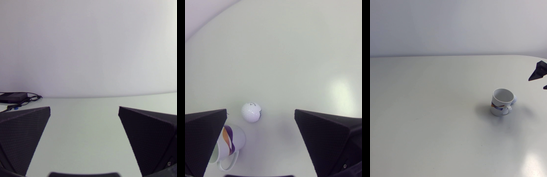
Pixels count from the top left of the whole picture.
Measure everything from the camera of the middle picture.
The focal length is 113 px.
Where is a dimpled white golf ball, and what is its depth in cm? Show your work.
Position in the image: (251, 112)
Opposite edges: (241, 112), (261, 112)
Apparent size = 261 - 241 = 20 px
Actual size ≈ 4.1 cm
Depth = focal length × actual size / apparent size = 113 × 4.1 / 20 = 23.2 cm
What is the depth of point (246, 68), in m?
0.287
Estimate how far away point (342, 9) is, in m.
0.210
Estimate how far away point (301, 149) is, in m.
0.189
